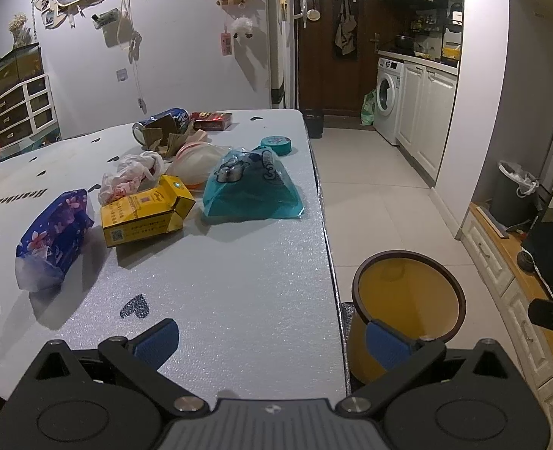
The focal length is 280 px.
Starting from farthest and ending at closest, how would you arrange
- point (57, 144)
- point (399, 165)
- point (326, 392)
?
point (399, 165) > point (57, 144) > point (326, 392)

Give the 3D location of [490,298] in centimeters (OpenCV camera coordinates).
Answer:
(106.3, 32.8, 106.9)

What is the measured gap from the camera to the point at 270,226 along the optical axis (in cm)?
28.5

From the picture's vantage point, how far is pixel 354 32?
8.293 ft

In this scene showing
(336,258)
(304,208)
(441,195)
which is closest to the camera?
(304,208)

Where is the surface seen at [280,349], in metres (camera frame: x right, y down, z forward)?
(0.003, 0.083, 0.177)

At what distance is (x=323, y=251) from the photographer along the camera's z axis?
10.00 inches

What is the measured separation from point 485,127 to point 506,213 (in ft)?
1.448

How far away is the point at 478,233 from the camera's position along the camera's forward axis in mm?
1205

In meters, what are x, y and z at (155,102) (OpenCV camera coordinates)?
(-0.548, -0.575, 1.131)

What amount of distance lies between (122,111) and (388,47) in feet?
9.346

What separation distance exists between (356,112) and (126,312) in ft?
11.146

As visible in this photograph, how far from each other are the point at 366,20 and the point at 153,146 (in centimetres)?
320.6

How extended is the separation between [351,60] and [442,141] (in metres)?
1.739

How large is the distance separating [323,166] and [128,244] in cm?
197.2

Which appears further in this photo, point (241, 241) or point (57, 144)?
point (57, 144)

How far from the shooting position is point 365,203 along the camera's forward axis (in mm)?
1703

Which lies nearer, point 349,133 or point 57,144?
point 57,144

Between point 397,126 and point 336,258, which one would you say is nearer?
point 336,258

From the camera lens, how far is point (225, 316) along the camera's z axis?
200mm

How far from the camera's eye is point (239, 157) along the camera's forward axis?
0.292 meters

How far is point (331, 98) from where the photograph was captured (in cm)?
301.8

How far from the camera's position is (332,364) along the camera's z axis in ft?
0.544
